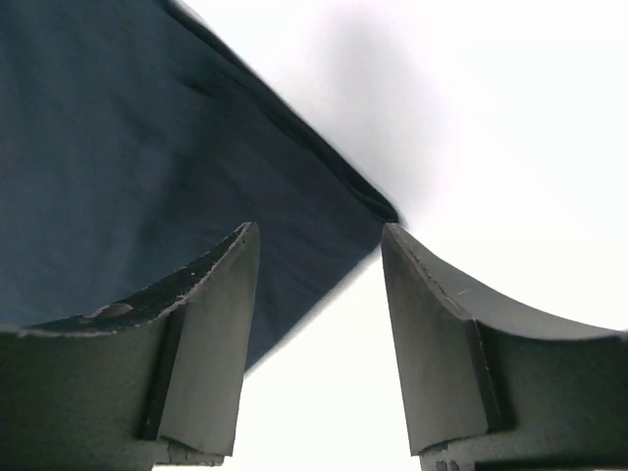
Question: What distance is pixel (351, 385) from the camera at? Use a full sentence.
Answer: The z-distance from the camera to pixel (351, 385) is 0.219 m.

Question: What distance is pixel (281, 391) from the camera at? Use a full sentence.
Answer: The z-distance from the camera to pixel (281, 391) is 0.238 m.

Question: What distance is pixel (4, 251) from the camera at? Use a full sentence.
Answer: The z-distance from the camera to pixel (4, 251) is 0.289 m.

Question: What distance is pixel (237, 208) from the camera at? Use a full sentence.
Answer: The z-distance from the camera to pixel (237, 208) is 0.203 m.

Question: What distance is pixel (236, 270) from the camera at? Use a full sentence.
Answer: The z-distance from the camera to pixel (236, 270) is 0.109 m.

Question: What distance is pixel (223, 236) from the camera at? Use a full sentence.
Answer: The z-distance from the camera to pixel (223, 236) is 0.213 m.

